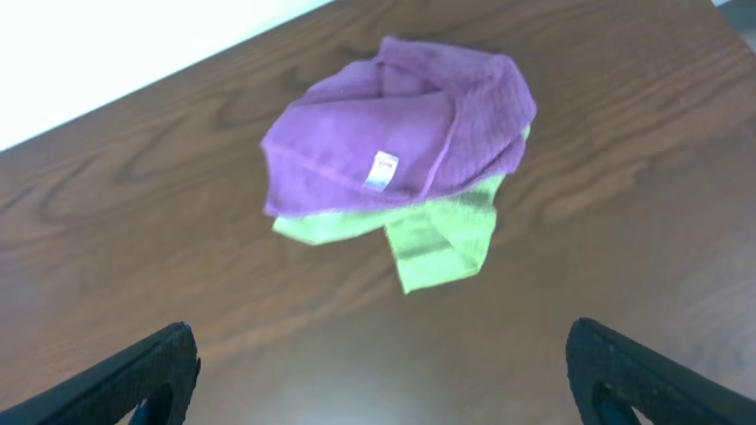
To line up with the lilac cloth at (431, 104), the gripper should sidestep right.
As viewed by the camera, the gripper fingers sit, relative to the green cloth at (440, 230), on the left.
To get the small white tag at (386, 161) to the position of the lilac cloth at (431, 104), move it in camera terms 39 mm to the right, 48 mm up and 14 mm back.
